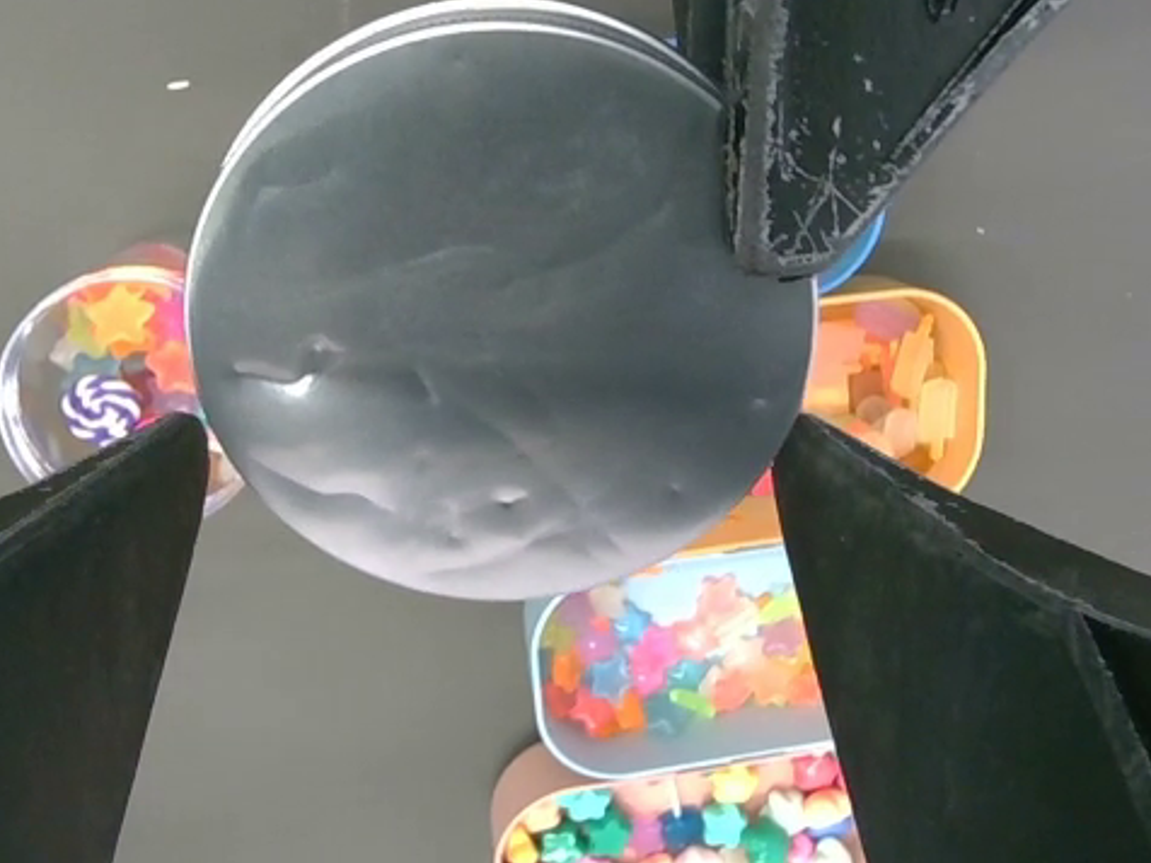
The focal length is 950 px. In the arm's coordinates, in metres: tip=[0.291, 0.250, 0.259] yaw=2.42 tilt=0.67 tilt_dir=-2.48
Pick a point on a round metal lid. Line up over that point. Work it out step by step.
Round metal lid: at (494, 363)
Where the gripper would land: (488, 438)
Offset right in the image ~ -0.002 m
Offset up in the image ~ 0.018 m
Image right, in the arm's axes = (cos(yaw), sin(yaw)) = (cos(2.42), sin(2.42)) = (-0.751, 0.661)
Image up, in the arm's axes = (-sin(yaw), cos(yaw)) = (-0.661, -0.751)
Move = offset right * image right + offset up * image up = -0.002 * (-0.751, 0.661) + 0.018 * (-0.661, -0.751) = (-0.010, -0.015) m
Target = tip + move = (0.291, 0.250) + (-0.010, -0.015) = (0.281, 0.235) m
Length of the move = sqrt((-0.010)**2 + (-0.015)**2) = 0.018 m
Lined up before the move (within 0.02 m)? 0.018 < 0.02, so yes
